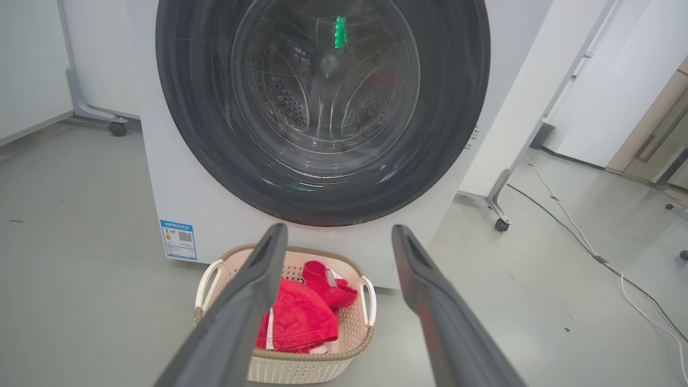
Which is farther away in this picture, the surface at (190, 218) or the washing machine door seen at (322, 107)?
the surface at (190, 218)
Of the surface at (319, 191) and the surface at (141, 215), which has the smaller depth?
the surface at (319, 191)
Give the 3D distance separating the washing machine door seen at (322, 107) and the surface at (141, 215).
517 millimeters
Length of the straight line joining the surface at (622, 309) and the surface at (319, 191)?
973 millimeters
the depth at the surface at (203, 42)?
306 millimeters
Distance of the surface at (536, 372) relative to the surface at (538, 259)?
419 millimeters
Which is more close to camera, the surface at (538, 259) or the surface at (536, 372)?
the surface at (536, 372)
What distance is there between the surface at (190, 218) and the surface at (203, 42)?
309 millimeters
